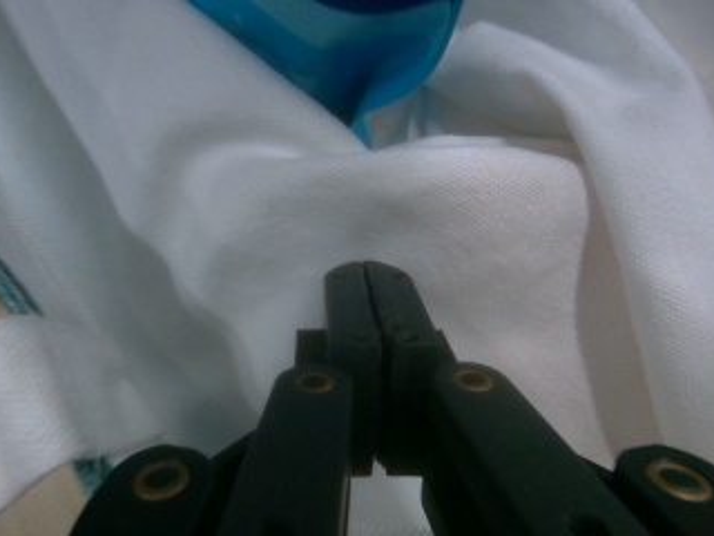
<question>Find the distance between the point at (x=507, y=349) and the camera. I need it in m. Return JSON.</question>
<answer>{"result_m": 0.146}</answer>
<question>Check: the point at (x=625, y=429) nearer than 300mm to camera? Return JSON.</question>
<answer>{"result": true}</answer>
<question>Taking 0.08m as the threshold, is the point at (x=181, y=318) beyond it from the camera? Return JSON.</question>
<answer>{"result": true}</answer>
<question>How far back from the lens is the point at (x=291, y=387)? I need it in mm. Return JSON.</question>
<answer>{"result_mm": 68}</answer>
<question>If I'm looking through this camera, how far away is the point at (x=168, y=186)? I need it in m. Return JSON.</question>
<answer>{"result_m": 0.143}</answer>
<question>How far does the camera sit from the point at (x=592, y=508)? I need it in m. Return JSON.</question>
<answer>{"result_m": 0.050}</answer>
